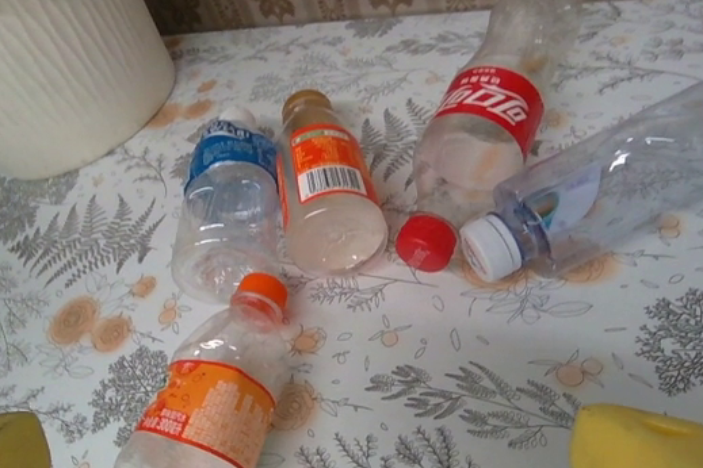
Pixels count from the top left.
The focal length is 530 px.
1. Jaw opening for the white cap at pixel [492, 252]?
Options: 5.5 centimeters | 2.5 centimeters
2.5 centimeters
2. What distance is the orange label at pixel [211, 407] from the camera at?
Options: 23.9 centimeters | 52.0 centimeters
23.9 centimeters
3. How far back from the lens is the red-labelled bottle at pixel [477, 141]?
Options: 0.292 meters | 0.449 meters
0.292 meters
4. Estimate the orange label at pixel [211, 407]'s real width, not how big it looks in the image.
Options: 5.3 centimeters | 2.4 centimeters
5.3 centimeters
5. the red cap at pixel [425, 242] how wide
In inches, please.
1.1 inches
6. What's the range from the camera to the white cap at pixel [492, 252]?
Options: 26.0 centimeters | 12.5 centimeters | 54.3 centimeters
26.0 centimeters
